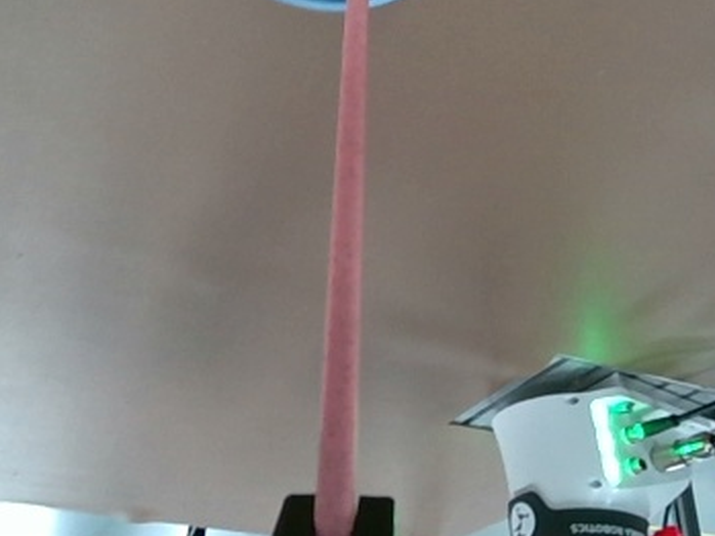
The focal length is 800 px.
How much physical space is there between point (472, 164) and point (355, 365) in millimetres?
329

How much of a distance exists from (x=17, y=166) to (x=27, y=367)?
0.316 m

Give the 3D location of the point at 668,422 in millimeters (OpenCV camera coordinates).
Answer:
(295, 146, 738)

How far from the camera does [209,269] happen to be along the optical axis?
23.03 inches

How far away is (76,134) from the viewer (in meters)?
0.462

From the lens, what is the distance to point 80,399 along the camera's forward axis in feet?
2.669

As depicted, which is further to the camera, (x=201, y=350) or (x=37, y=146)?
(x=201, y=350)

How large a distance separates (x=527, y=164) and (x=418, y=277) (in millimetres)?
145

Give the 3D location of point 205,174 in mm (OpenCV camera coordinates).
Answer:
(-92, -57, 489)

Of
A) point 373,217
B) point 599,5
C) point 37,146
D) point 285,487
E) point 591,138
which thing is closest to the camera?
point 599,5

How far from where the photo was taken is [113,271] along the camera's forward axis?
0.590 metres

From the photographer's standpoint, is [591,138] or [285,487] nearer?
[591,138]

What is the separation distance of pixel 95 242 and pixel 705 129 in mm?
401

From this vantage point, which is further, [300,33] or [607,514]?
[607,514]

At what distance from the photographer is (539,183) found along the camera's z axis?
48.0cm

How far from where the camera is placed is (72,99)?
43.7 centimetres

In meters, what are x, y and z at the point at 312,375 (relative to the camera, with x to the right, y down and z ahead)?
(-0.041, 0.099, 0.738)

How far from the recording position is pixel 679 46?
15.03 inches

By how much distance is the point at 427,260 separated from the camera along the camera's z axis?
563mm

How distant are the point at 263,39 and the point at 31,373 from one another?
0.498m

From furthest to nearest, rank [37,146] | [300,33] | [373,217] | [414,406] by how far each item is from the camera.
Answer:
[414,406]
[373,217]
[37,146]
[300,33]

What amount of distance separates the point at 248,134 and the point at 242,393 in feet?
1.271

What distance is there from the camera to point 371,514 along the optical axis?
0.491 feet
